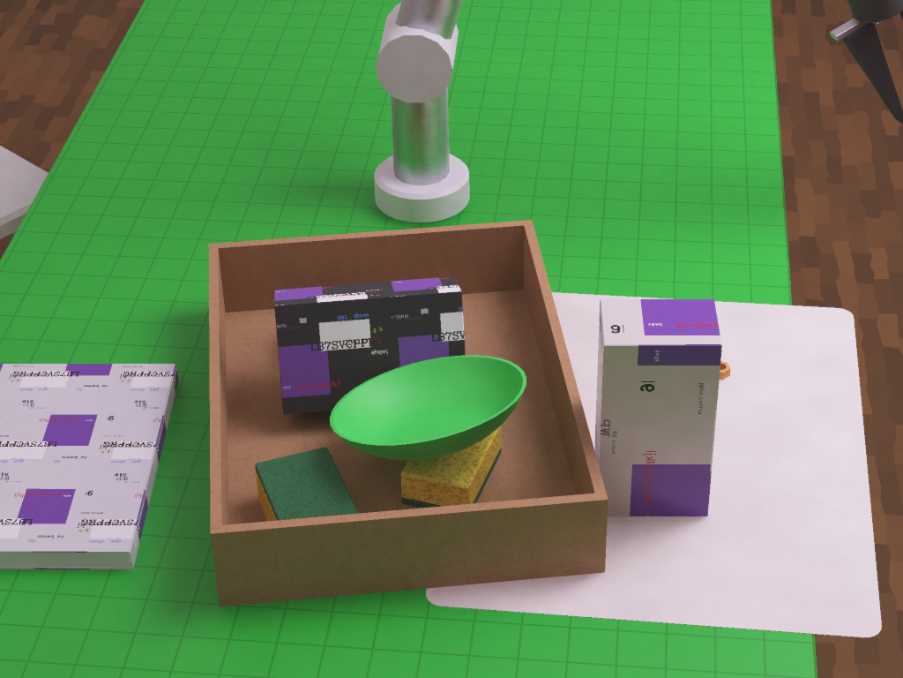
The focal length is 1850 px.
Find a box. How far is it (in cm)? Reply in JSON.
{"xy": [657, 404], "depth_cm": 142.7}
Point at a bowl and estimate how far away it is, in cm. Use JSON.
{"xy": [429, 407], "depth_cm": 155.1}
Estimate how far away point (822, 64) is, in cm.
355.9
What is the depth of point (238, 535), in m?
1.380
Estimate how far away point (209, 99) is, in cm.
208.1
